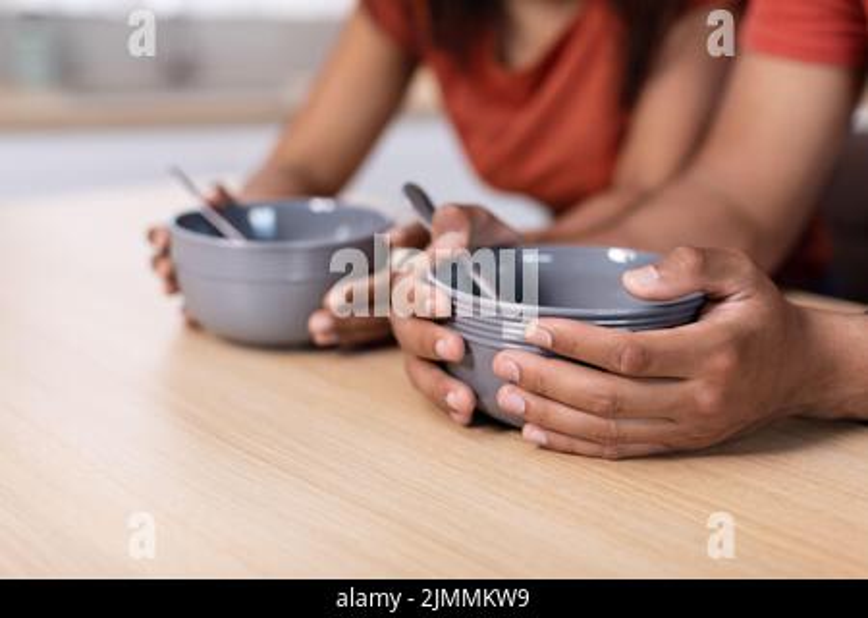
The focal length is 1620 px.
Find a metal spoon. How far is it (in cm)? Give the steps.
Location: (429, 223)
Endpoints: (406, 184), (494, 300)
Apparent size = sqrt((494 - 406)^2 + (300 - 184)^2) = 146 px
Actual size: about 8.2 cm
Depth = focal length * actual size / apparent size = 1620 * 8.2 / 146 = 91.0 cm
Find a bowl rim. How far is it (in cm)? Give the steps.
Location: (566, 309)
Endpoints: (429, 280), (705, 296)
Apparent size = sqrt((705 - 429)^2 + (296 - 280)^2) = 276 px
Actual size: about 13.6 cm
Depth = focal length * actual size / apparent size = 1620 * 13.6 / 276 = 79.8 cm
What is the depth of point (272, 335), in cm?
93.2
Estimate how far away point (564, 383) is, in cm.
77.2
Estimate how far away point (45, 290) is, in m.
1.06
